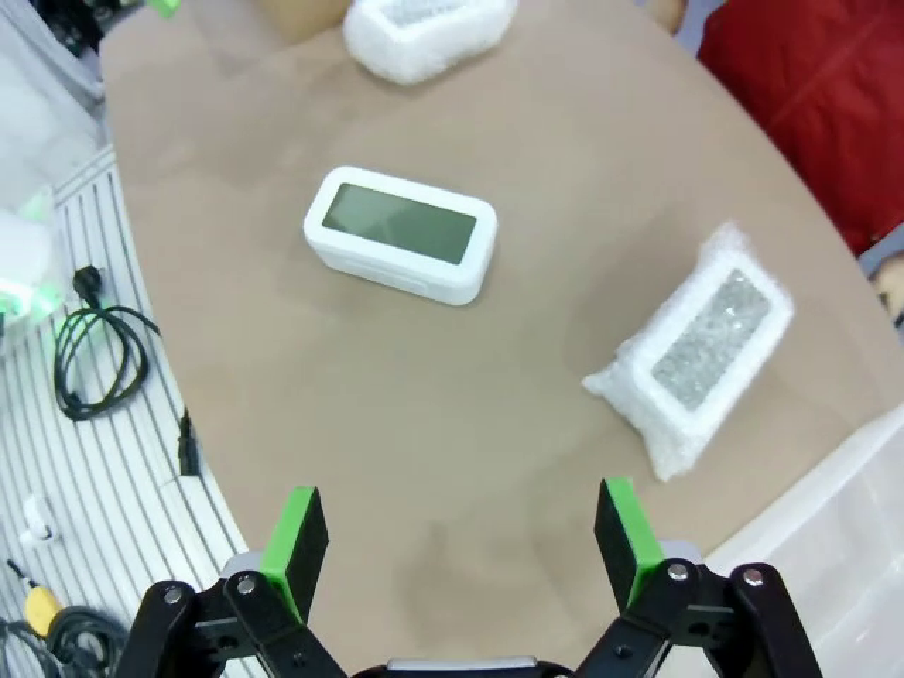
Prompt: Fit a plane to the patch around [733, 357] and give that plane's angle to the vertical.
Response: About 89°

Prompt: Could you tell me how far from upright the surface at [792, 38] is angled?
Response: About 8°

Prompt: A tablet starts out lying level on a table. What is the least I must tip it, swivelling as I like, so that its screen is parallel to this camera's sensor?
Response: About 16°

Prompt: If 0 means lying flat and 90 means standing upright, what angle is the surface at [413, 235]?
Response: About 1°

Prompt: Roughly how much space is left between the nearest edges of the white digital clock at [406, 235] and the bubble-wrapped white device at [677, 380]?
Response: About 9.7 centimeters

